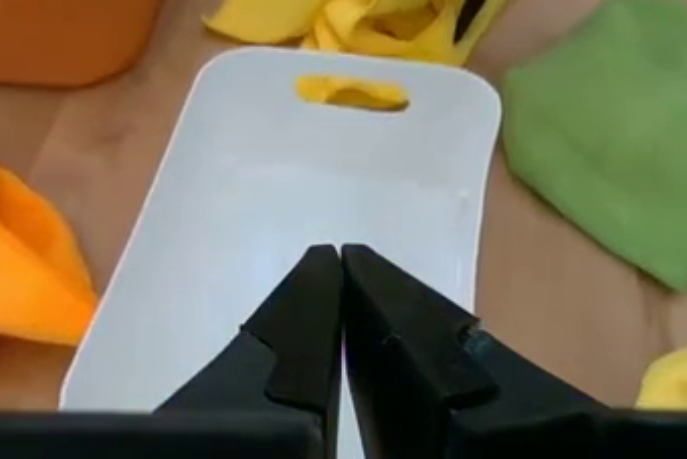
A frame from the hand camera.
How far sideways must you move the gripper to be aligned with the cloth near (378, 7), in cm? right 4.8cm
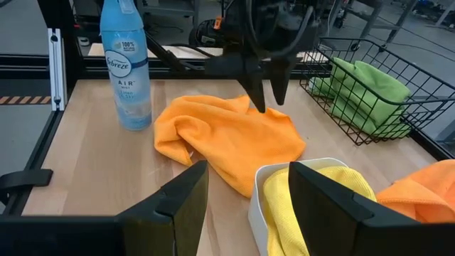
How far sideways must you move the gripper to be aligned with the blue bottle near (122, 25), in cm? left 14.6cm
